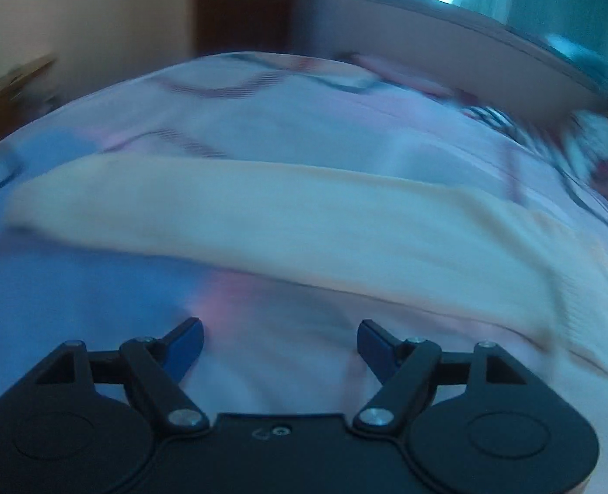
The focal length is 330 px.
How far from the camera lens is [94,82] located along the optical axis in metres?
1.539

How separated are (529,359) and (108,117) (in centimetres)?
41.0

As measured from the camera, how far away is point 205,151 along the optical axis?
252mm

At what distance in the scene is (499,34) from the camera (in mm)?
1276

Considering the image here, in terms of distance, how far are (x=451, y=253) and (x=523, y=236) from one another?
0.090 metres

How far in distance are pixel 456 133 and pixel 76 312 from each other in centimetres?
44.3

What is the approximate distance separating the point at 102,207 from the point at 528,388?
0.236 metres

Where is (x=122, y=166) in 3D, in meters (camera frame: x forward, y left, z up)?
(0.212, 0.135, 0.061)

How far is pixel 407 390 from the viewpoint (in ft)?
0.235

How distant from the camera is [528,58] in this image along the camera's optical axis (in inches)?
49.89

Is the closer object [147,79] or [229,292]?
[229,292]

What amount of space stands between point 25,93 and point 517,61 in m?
2.611

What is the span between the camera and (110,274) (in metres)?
0.159

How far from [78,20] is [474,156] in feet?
6.947

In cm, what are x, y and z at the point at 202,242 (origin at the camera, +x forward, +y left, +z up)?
(18.4, 5.9, 0.3)

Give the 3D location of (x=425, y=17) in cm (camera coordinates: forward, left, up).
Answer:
(139.7, -70.4, 127.6)

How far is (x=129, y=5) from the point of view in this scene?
144.0 cm

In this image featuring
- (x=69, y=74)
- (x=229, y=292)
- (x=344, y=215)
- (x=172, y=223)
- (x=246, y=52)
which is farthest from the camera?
(x=69, y=74)

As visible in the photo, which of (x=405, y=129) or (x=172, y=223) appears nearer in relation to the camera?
(x=172, y=223)

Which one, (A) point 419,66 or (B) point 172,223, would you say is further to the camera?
(A) point 419,66

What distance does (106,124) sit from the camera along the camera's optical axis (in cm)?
25.7

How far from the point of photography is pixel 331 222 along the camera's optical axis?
0.218 metres

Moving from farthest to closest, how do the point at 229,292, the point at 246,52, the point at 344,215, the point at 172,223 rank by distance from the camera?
the point at 246,52
the point at 344,215
the point at 172,223
the point at 229,292
